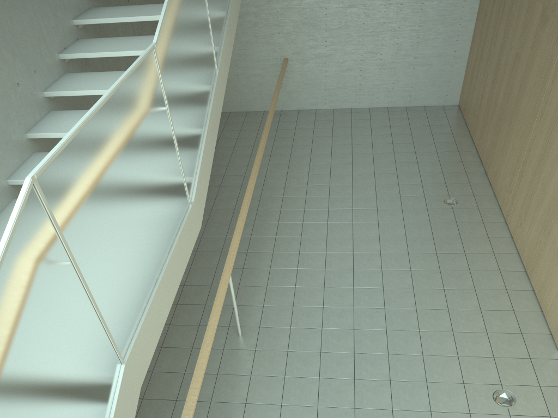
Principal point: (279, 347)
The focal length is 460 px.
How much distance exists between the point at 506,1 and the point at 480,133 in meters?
1.57

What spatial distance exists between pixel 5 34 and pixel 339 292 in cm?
366

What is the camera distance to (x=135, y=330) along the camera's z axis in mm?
2520

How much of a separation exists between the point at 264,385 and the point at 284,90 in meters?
6.46

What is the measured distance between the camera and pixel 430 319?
15.5ft

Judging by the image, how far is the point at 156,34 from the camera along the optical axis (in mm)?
2692

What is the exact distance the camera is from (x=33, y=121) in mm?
3975

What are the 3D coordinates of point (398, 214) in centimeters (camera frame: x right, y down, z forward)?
(155, -174, 604)

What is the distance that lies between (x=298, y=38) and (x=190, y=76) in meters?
5.57

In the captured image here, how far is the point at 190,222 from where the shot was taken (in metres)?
3.35

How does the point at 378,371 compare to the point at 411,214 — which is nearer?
the point at 378,371

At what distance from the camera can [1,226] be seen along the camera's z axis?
3.48 metres

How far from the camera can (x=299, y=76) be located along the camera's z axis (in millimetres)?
8171

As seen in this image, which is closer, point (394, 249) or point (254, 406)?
point (254, 406)

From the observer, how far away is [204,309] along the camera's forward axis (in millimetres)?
5051

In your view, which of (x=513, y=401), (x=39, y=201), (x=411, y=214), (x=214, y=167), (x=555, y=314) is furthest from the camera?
(x=214, y=167)

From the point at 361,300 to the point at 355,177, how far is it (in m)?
2.68

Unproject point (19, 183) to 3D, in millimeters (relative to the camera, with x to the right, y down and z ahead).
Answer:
(-2065, -1304, 3682)

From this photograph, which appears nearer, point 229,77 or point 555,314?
point 555,314

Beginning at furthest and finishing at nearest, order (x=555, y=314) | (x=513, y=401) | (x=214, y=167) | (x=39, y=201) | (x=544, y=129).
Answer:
(x=214, y=167) > (x=544, y=129) > (x=555, y=314) > (x=513, y=401) > (x=39, y=201)

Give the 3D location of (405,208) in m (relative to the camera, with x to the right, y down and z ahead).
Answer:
(1.68, -1.84, 6.12)

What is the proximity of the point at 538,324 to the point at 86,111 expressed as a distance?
15.4 ft

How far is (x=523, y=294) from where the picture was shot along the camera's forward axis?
4874 mm
